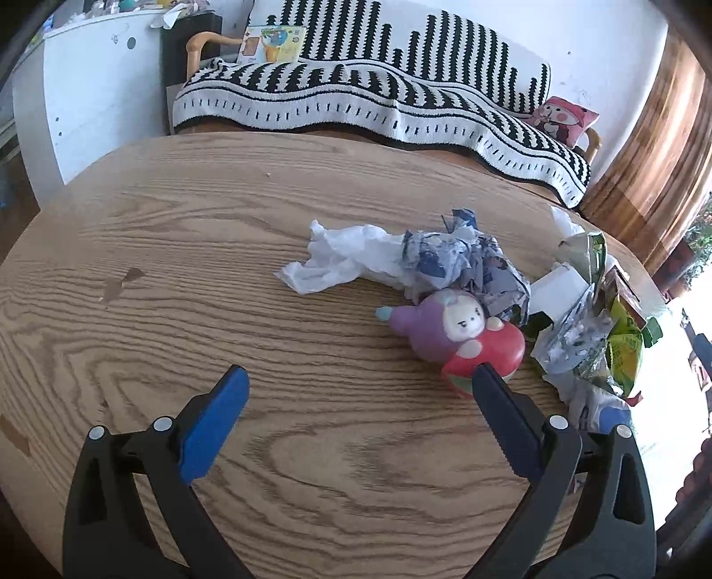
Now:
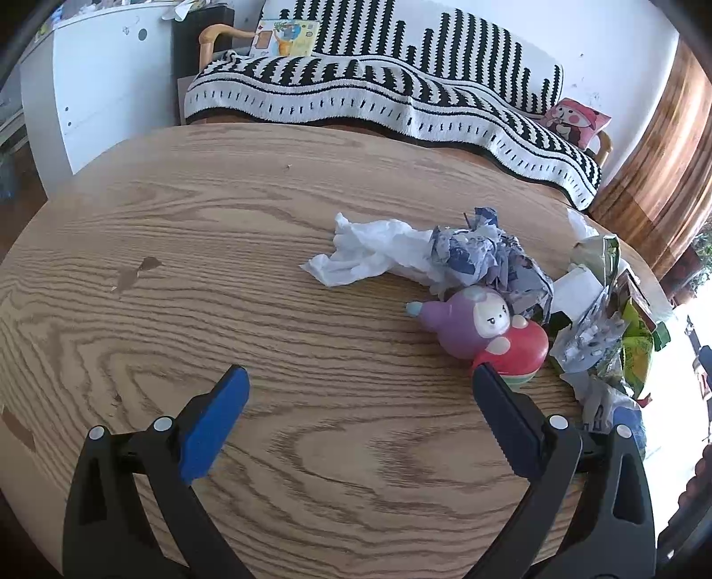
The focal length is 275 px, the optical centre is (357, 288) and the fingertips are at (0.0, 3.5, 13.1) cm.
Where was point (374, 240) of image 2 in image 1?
[345, 246]
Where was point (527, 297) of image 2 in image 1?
[503, 299]
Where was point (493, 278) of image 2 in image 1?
[467, 280]
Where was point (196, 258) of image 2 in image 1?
[177, 268]
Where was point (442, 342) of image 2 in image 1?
[414, 347]
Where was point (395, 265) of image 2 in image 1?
[366, 270]
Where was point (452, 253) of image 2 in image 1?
[422, 256]
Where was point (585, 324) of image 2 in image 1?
[569, 323]
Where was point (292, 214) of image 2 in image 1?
[269, 223]
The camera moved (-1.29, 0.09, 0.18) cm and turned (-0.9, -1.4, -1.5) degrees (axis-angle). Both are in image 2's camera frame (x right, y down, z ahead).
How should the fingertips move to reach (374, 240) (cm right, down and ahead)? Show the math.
Match in image 1: (345, 246)
Lens distortion: small
With the camera's turn undone = (345, 246) rotated by (0.9, 1.4, 1.5) degrees = (353, 241)
Disparity in x = 353 - 374 = -21 px
Pixels from centre = 353 - 357 = -4 px
Depth = (focal length · move right - pixels from centre · move ahead) / disparity = (275 · (-1.29) - (-4) · 0.18) / (-21) = (-354.75 - (-0.72)) / (-21) = -354.03 / (-21) = 16.9 cm
Right of the camera = (x - centre x) · depth / focal length = (374 - 357) · 16.9 / 275 = 1.0 cm
Down from the camera = (y - centre y) · depth / focal length = (240 - 288) · 16.9 / 275 = -2.9 cm
From the fingertips = (right, down, depth) - fingertips = (1.0, -2.9, 16.9) - (0.0, 3.5, 13.1) = (1.0, -6.4, 3.8) cm
Between the fingers? no
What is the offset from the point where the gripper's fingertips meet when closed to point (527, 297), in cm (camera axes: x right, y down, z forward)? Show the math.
Match in image 1: (503, 299)
Lens distortion: too large to triangulate
Depth ≈ 14.3 cm
Right of the camera ≈ 10.3 cm
Down from the camera ≈ 0.5 cm
From the fingertips = (right, down, depth) - fingertips = (10.3, 0.5, 14.3) - (0.0, 3.5, 13.1) = (10.3, -3.0, 1.2) cm
Between the fingers? no
